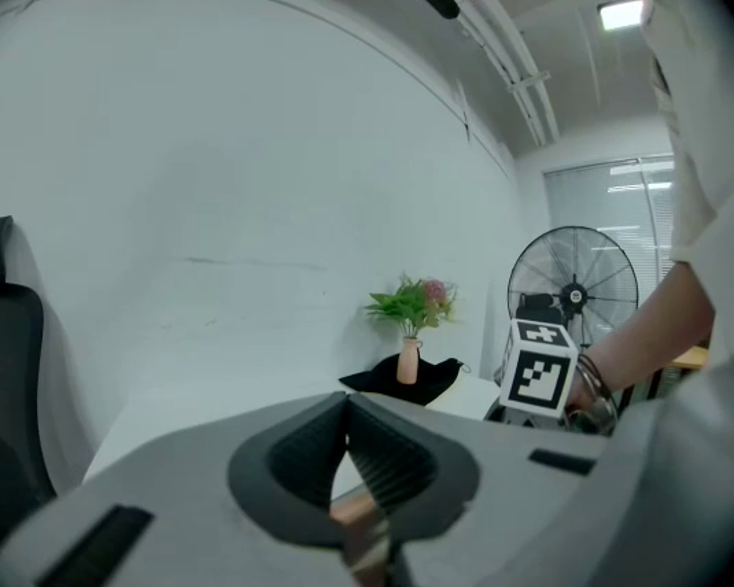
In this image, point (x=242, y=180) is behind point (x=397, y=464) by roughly 317 mm.
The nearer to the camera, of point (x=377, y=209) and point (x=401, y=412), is point (x=401, y=412).
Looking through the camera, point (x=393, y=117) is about 684 mm away.
